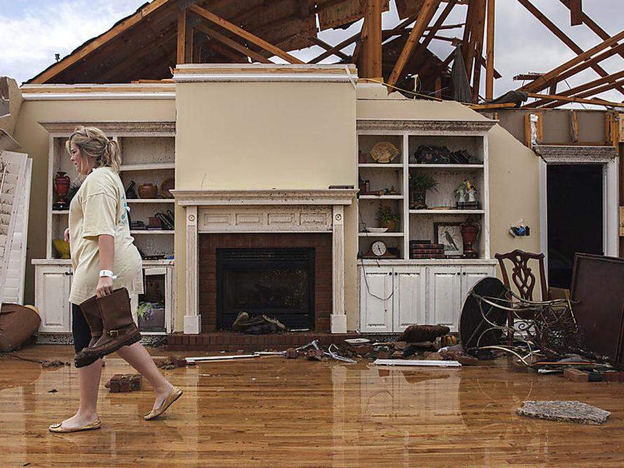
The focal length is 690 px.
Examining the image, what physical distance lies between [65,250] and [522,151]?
16.3 ft

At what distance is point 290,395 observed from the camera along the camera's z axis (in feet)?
13.9

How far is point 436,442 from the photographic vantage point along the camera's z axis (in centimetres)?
317

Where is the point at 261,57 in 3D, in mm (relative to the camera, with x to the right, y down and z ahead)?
(-691, -2387, 9292)

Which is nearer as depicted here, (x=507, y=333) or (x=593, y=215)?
(x=507, y=333)

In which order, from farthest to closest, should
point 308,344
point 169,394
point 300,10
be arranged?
point 300,10 > point 308,344 > point 169,394

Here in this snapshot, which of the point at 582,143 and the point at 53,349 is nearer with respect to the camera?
the point at 53,349

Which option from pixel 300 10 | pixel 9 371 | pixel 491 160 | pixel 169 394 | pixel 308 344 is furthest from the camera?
pixel 300 10

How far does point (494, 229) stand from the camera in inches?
296

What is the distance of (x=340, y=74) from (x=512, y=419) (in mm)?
4037

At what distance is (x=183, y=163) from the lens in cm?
660

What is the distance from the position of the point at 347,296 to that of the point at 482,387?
234 cm

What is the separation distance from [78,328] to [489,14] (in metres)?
7.01

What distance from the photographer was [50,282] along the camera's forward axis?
21.9 ft

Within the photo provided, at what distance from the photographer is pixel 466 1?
10037mm

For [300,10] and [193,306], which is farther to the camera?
[300,10]

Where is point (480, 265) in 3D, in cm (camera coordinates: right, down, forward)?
(168, 31, 686)

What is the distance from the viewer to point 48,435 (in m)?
3.24

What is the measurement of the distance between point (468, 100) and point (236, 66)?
2.99 meters

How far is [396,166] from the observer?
23.3 ft

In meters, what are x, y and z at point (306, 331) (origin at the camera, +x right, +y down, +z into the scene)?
(-0.06, 0.94, 6.66)

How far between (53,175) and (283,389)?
389 centimetres

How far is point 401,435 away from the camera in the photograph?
3.28 metres
